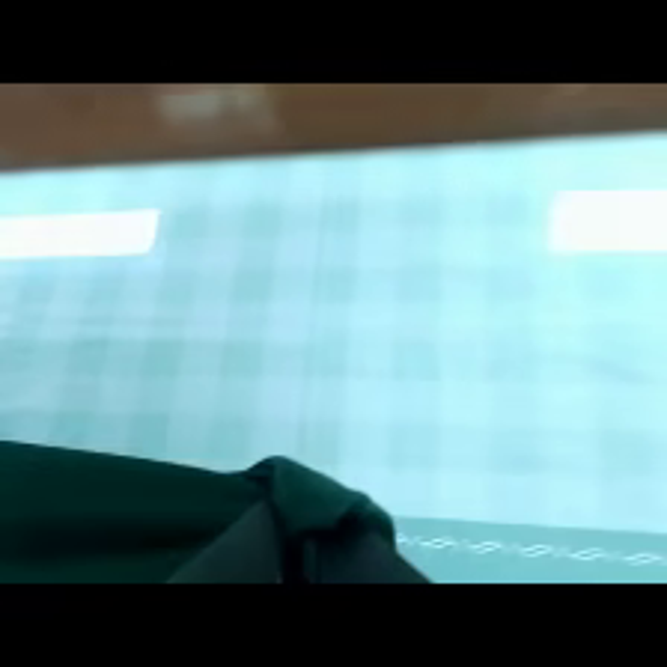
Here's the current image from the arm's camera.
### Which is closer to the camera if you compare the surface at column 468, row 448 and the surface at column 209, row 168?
The surface at column 468, row 448.

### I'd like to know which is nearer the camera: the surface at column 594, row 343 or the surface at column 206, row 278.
The surface at column 594, row 343.

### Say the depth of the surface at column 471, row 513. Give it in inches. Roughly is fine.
Around 21 in.

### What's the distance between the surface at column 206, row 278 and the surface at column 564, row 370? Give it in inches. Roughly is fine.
Around 14 in.

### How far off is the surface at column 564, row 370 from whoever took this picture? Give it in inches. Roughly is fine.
Around 23 in.

